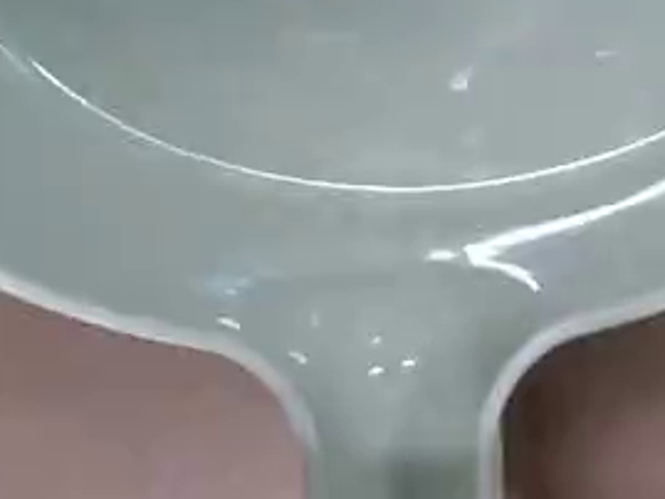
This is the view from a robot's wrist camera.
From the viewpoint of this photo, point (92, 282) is 0.16 meters away.
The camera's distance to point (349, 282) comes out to 0.17 meters.
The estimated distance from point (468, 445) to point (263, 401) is 0.10 meters.
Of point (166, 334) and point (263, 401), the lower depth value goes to point (166, 334).
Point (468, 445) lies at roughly 0.13 meters from the camera.
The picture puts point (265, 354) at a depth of 0.15 meters.
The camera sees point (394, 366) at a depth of 0.15 meters.
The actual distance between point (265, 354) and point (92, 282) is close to 0.03 meters.
